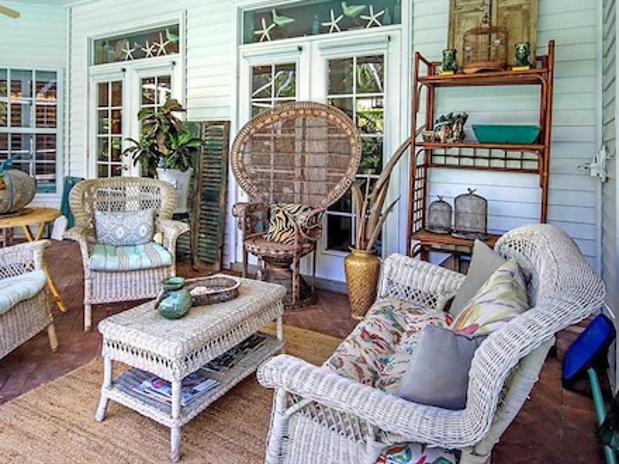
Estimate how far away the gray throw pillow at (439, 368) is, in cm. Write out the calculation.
Edge pixels: (448, 328), (427, 405)
Actual span ≈ 22.1 cm
Span in pixels = √((448 - 427)² + (405 - 328)²) = 80 px
Focal length ≈ 460 px
Distance = focal length · actual span / span in pixels = 460 · 22.1 / 80 = 127.1 cm
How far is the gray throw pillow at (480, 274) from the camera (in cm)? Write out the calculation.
Edge pixels: (500, 254), (449, 313)
Actual span ≈ 33.1 cm
Span in pixels = √((500 - 449)² + (313 - 254)²) = 78 px
Distance = focal length · actual span / span in pixels = 460 · 33.1 / 78 = 195.2 cm
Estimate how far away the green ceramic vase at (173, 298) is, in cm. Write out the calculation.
Edge pixels: (173, 276), (173, 320)
Actual span ≈ 19.4 cm
Span in pixels = 320 - 276 = 44 px
Distance = focal length · actual span / span in pixels = 460 · 19.4 / 44 = 202.8 cm
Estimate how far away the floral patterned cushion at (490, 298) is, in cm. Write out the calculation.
Edge pixels: (517, 264), (456, 332)
Actual span ≈ 29.0 cm
Span in pixels = √((517 - 456)² + (332 - 264)²) = 91 px
Distance = focal length · actual span / span in pixels = 460 · 29.0 / 91 = 146.6 cm
